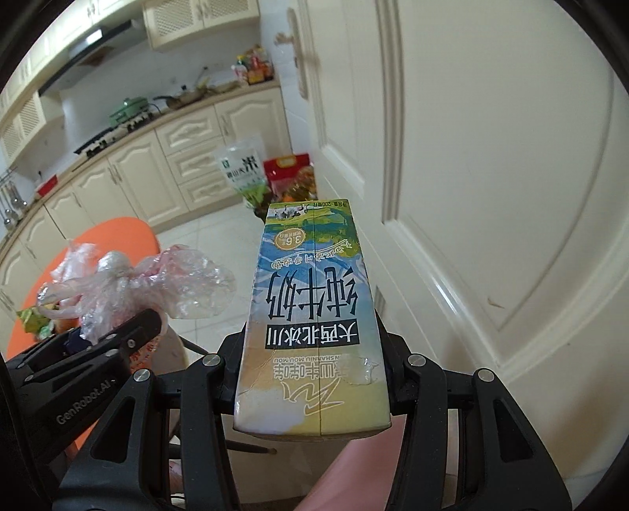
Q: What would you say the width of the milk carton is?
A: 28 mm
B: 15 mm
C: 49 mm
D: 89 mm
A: C
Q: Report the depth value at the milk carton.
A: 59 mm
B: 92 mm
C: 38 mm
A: B
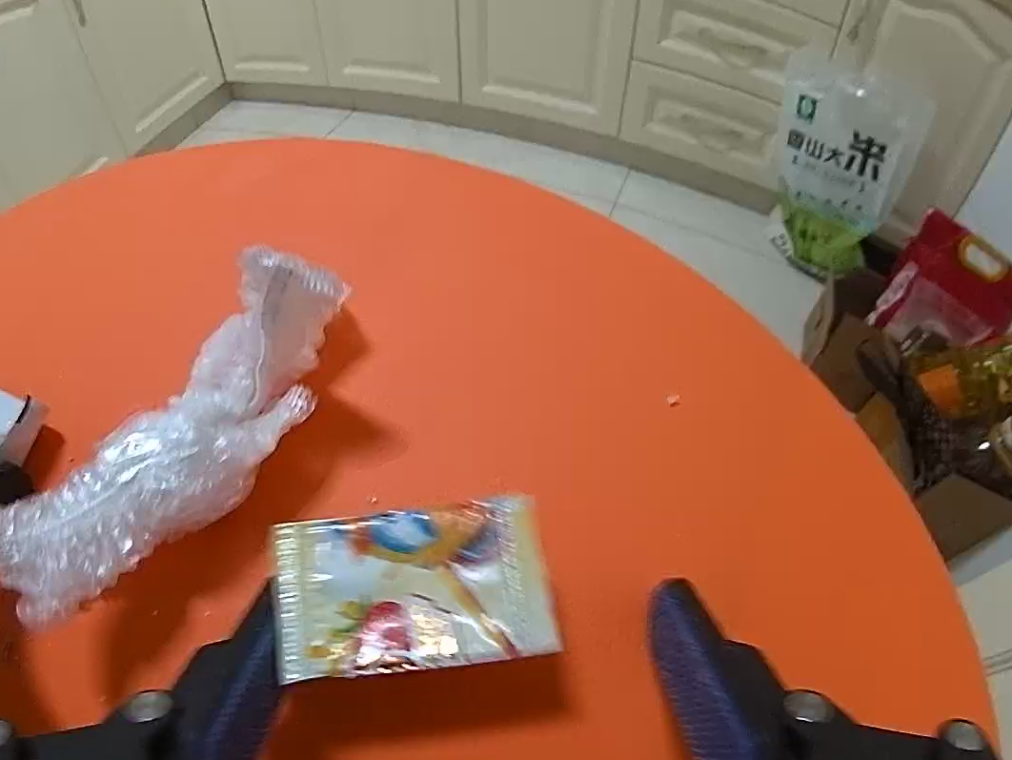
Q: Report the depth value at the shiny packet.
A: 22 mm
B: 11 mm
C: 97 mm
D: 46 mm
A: C
